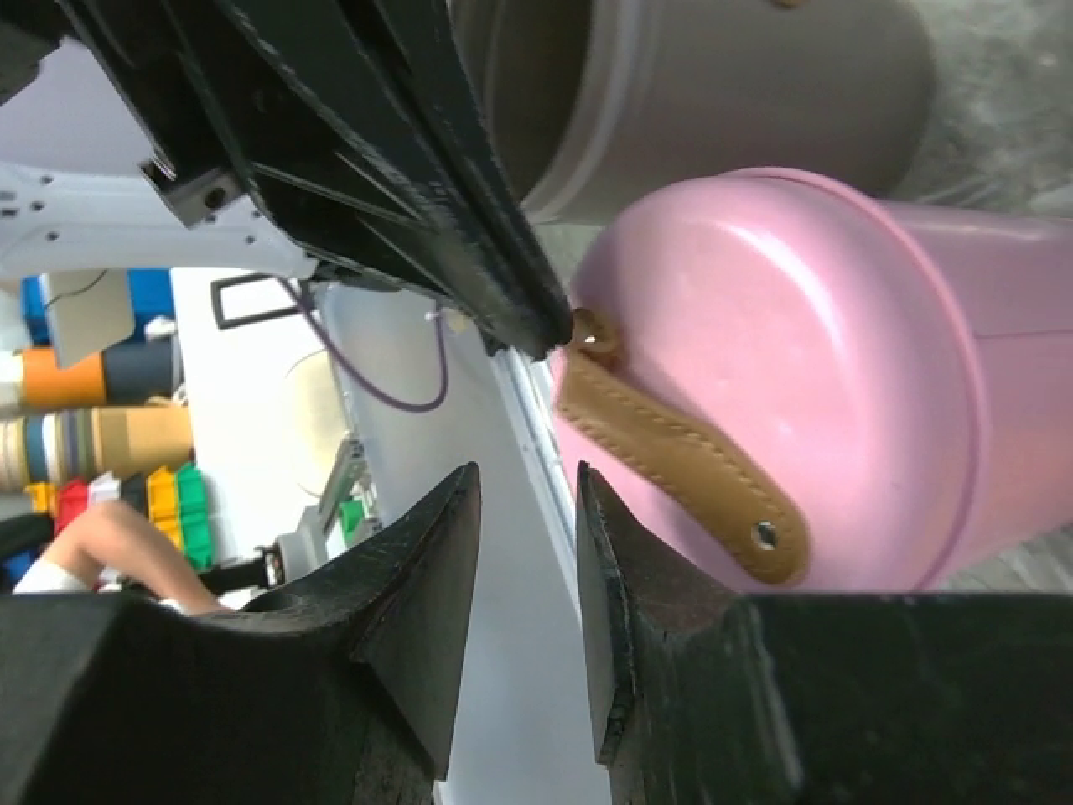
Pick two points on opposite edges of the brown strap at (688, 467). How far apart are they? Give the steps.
True size ≈ 6.9 cm
Endpoints: (567, 350), (798, 574)
Size in pixels = √((798 - 567)² + (574 - 350)²) = 322 px
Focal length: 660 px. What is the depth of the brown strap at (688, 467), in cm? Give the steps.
Depth = focal length · true size / size in pixels = 660 · 6.9 / 322 = 14.1 cm
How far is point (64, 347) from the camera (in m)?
0.98
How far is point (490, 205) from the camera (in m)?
0.14
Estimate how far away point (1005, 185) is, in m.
0.23
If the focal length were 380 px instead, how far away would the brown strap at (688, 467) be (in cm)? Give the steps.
Depth = focal length · true size / size in pixels = 380 · 6.9 / 322 = 8.1 cm
